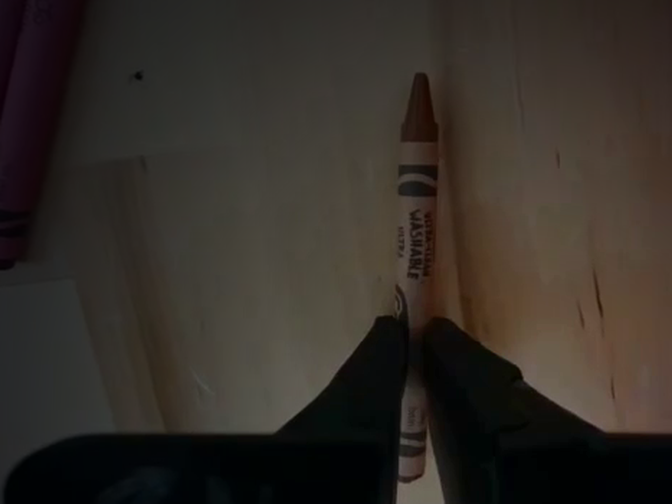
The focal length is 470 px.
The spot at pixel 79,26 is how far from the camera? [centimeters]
10.6
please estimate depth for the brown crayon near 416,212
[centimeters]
9.8
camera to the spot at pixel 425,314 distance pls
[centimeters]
10.2
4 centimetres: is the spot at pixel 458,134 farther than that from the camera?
Yes
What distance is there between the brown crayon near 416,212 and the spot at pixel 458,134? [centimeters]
1.9
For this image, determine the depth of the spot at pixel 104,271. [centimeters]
11.7
